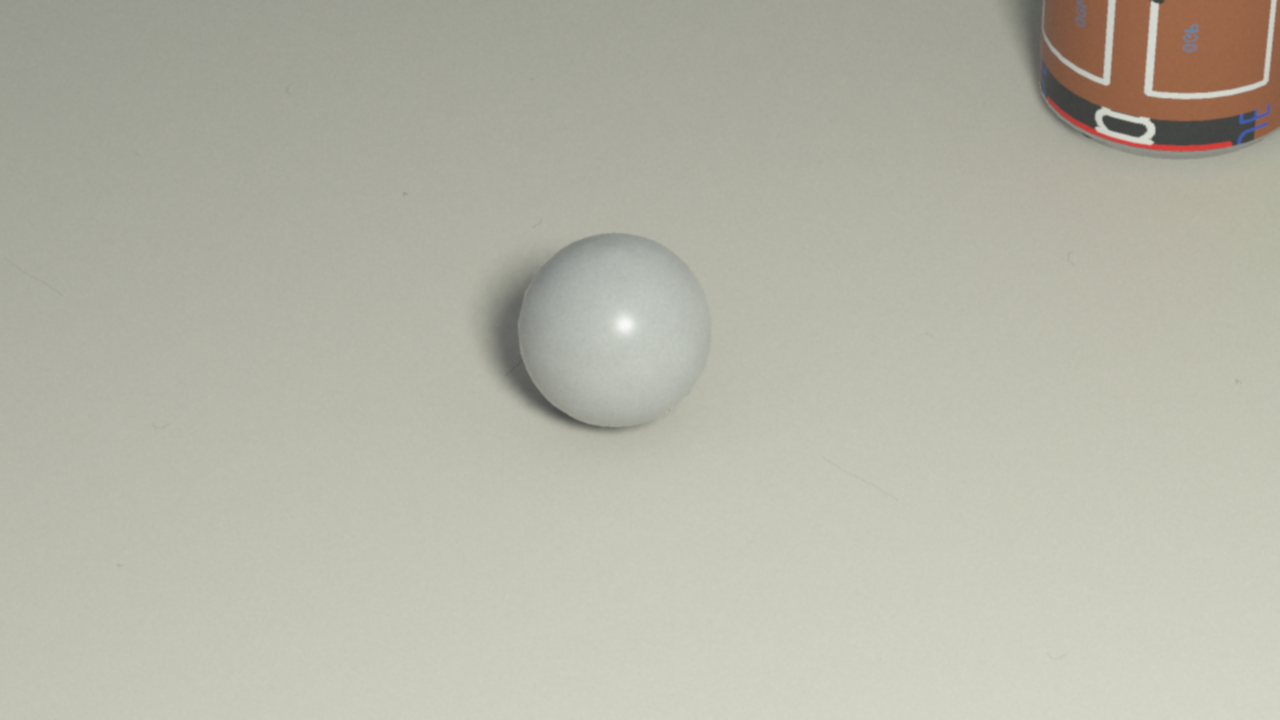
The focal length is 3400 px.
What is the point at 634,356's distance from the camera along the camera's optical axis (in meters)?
0.729

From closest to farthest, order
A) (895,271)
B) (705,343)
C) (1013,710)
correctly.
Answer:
(1013,710), (705,343), (895,271)

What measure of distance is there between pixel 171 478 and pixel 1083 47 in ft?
0.814

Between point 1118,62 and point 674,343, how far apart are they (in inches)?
6.15

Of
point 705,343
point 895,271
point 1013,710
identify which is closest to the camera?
point 1013,710

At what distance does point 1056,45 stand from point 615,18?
4.93 inches

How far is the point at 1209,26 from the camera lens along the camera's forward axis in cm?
81.0

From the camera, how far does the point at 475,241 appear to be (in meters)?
0.816

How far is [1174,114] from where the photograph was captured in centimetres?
82.5

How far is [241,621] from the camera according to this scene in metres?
0.706

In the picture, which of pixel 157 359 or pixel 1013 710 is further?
pixel 157 359

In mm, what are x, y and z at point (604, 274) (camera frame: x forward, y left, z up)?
(731, 8, 18)

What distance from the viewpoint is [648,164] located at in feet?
2.760

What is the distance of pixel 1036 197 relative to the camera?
82.6cm

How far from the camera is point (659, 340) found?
2.396 ft

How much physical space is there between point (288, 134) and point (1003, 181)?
7.07 inches

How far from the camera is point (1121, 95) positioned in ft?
2.712

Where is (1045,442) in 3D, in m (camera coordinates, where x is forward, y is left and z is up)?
(0.748, -0.089, -0.018)

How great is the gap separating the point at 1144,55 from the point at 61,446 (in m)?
0.274

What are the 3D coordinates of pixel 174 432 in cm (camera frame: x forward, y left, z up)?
(75.8, 10.4, -1.6)

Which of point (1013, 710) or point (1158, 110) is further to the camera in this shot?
point (1158, 110)

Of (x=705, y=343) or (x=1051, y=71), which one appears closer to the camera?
(x=705, y=343)
